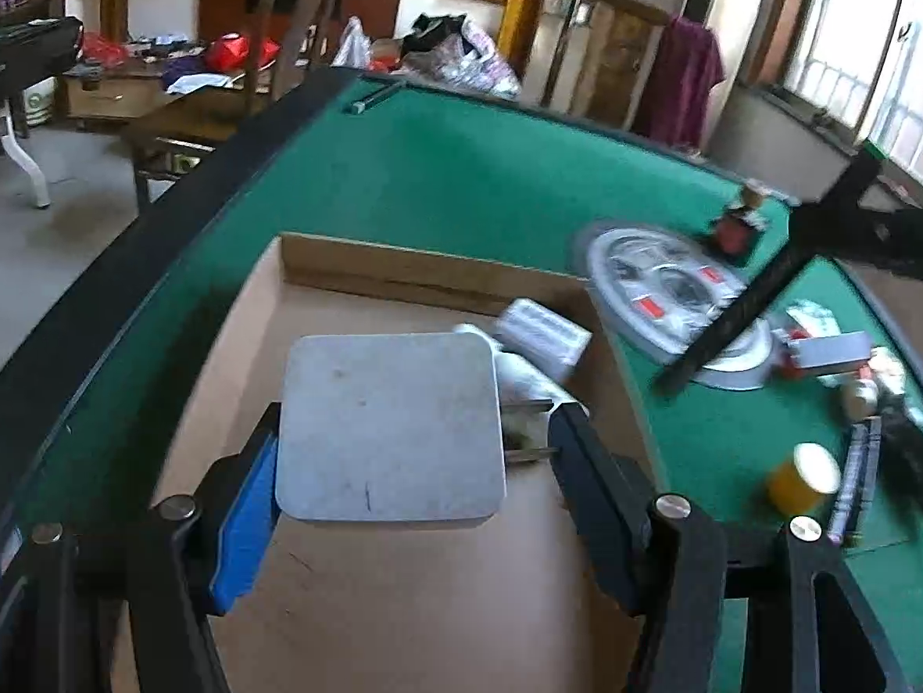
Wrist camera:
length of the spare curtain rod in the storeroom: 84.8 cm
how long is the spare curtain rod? 84.8 cm
Could you tell me how far apart the green felt table @ (466, 174) and the yellow cylinder @ (803, 475) really are (inches)? ~15.9 inches
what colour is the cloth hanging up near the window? it's a dark purplish maroon.
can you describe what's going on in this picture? a gripper with black jaws is over a shallow open cardboard box on a big green-topped table with a dark edge. other small items are scattered on the right side of the table. behind it there's a cluttered room with a wooden chair, some bags and a window.
Give your best guess for how wide the object @ (388, 432) is. In inches, please. ~1.9 inches
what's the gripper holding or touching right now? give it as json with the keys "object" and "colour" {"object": "flat rectangular plate with rounded corners", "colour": "grey"}
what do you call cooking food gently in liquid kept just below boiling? simmering
